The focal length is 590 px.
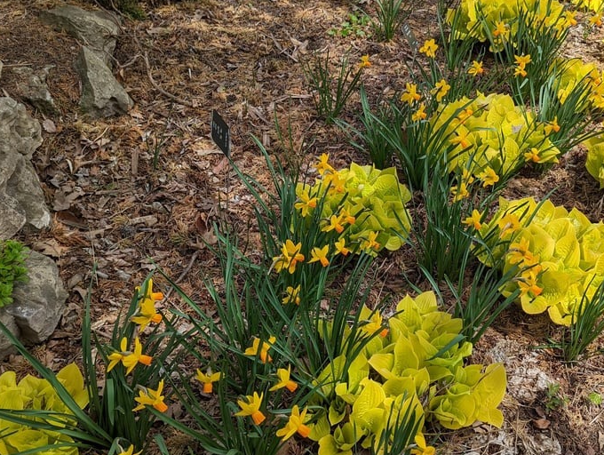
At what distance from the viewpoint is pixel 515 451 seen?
75.3 inches

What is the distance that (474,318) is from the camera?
203cm

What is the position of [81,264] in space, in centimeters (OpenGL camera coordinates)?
(-91, -16, -257)

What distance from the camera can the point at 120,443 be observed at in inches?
72.0

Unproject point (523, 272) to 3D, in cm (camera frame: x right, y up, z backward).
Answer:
(80, -16, -203)

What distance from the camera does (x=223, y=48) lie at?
12.3 feet

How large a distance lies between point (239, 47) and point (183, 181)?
121 cm

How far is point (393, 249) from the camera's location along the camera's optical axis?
2.45 metres

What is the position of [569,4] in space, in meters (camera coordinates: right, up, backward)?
(1.88, 1.57, -3.98)

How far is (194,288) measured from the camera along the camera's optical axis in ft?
8.12

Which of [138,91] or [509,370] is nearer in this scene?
[509,370]

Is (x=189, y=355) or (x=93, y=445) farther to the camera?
(x=189, y=355)

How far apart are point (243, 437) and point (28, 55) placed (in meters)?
2.44

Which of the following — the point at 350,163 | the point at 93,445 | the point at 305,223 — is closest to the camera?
the point at 93,445

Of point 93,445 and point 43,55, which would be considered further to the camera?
point 43,55

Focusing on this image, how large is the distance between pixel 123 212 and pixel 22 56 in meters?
1.05

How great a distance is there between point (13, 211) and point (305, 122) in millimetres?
1487

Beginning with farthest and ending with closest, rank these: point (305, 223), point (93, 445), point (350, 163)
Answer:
1. point (350, 163)
2. point (305, 223)
3. point (93, 445)

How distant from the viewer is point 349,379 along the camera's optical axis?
6.26 ft

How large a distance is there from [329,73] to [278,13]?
2.64 ft

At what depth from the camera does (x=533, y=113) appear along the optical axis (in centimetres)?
277

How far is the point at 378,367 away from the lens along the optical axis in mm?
1920

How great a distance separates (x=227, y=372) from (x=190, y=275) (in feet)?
2.29
